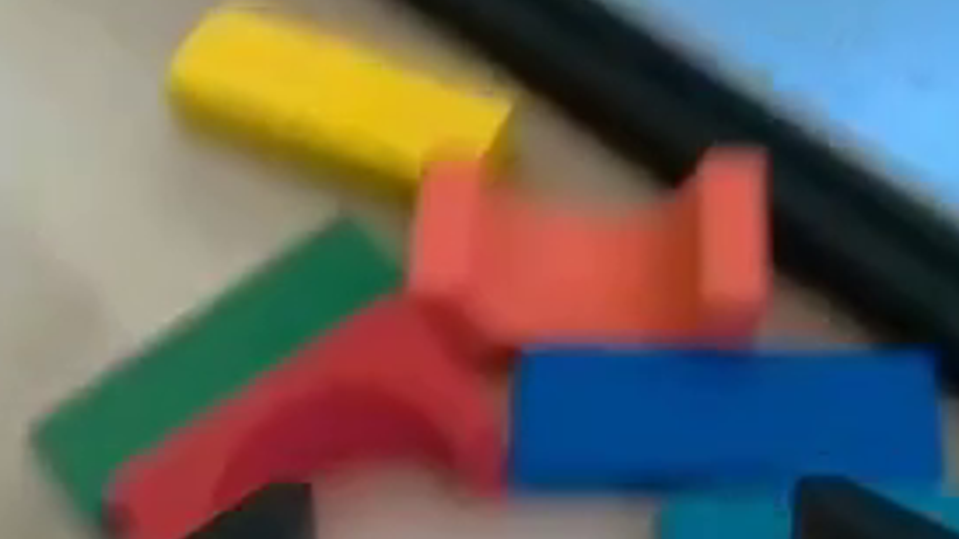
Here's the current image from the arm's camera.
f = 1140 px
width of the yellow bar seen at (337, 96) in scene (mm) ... 30
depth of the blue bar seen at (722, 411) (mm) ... 198
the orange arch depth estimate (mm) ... 214
